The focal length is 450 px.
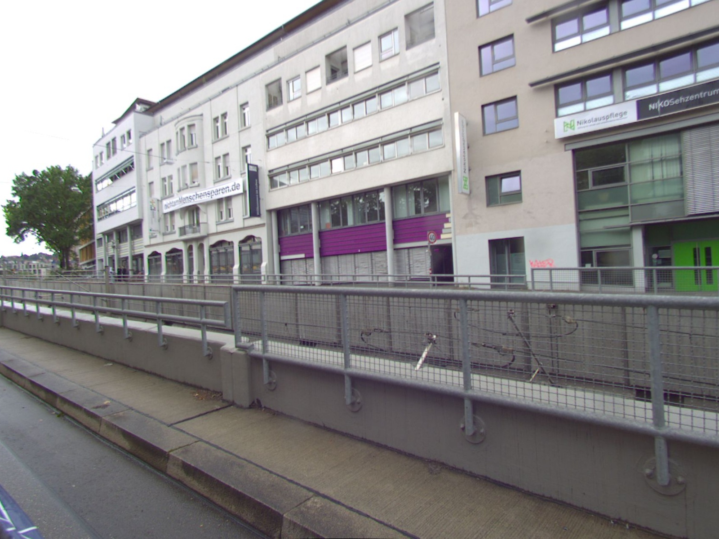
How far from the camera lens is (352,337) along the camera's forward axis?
14.0 m

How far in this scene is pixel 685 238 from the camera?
19856mm

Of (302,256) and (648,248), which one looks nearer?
(648,248)

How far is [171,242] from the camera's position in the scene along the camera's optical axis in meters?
43.6

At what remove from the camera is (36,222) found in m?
66.7

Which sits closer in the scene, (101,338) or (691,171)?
(101,338)

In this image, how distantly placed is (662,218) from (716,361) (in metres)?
13.0

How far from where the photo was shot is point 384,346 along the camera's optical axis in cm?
1322

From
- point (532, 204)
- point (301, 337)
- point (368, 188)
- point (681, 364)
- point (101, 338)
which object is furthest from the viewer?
point (368, 188)

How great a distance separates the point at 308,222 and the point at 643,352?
101ft

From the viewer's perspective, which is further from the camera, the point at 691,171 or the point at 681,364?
the point at 691,171

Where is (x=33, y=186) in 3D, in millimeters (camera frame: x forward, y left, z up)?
(68814, 51183, 12683)

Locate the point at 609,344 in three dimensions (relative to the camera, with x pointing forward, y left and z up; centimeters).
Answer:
(948, -518, -152)

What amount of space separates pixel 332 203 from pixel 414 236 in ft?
27.7

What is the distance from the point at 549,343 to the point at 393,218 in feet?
60.9

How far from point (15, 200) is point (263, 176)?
62.6 m

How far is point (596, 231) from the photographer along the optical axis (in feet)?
68.0

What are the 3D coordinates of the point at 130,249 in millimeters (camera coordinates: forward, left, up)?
(51170, 26536, 2183)

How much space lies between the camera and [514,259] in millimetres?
23237

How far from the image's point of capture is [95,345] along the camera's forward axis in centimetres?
676

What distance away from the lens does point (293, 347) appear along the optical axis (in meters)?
15.9

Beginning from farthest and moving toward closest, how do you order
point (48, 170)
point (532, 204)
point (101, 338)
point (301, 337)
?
point (48, 170) → point (532, 204) → point (301, 337) → point (101, 338)

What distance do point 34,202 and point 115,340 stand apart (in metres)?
76.3
